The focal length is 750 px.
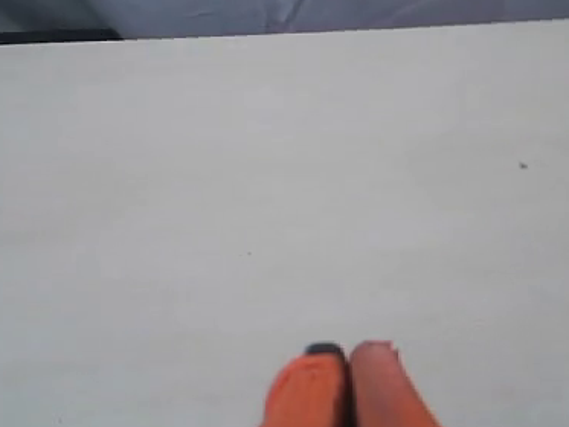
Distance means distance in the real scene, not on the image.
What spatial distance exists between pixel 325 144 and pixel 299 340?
183 millimetres

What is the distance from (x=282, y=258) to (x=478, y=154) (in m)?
0.184

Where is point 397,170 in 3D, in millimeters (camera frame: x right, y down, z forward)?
(85, -33, 559)

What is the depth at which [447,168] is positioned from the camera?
56.1 cm

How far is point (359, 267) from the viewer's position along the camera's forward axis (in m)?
0.493

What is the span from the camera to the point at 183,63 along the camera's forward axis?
2.132 feet

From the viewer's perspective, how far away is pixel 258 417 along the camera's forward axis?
1.376ft

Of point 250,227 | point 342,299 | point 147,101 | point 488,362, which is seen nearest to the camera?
point 488,362

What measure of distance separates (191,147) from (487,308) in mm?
251

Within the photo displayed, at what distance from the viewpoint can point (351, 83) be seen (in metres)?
0.634

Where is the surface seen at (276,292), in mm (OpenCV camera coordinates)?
(-5, 50, 480)

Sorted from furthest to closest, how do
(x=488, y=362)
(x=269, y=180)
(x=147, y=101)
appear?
(x=147, y=101) → (x=269, y=180) → (x=488, y=362)

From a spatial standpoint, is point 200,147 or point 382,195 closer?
point 382,195

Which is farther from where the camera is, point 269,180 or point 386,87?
point 386,87

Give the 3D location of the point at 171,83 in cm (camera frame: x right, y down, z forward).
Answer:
(-9.3, -10.8, 63.1)

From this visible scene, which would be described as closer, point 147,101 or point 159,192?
point 159,192

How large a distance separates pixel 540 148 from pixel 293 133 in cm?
19.5

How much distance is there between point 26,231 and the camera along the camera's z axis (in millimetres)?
516

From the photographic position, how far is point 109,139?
580 mm

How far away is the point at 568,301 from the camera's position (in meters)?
0.474

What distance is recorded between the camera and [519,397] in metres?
0.427

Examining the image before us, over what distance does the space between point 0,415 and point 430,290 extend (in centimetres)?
25.9

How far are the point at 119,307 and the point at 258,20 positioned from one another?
0.462 meters
